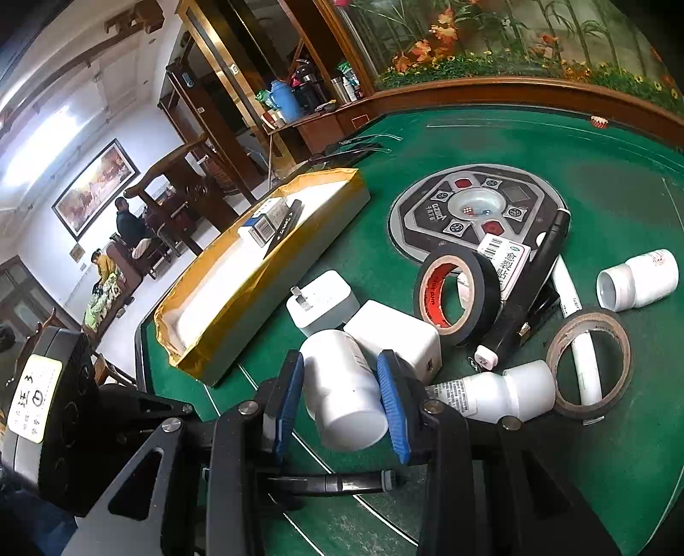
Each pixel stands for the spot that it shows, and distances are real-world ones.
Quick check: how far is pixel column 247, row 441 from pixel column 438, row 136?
497 millimeters
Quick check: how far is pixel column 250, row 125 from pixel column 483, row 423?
2652 millimeters
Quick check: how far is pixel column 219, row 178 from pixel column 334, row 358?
4250 millimeters
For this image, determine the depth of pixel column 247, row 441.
62 millimeters
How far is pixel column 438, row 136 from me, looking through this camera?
390 millimeters
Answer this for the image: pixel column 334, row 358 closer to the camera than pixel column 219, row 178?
Yes
